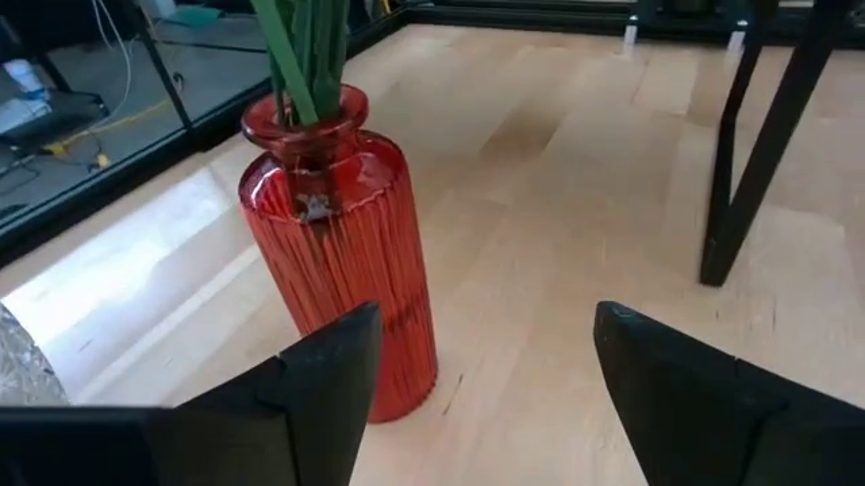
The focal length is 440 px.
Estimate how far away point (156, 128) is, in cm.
244.0
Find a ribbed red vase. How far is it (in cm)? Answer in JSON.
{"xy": [326, 186], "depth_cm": 12.3}
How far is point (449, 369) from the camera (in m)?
0.207
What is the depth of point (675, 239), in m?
0.259
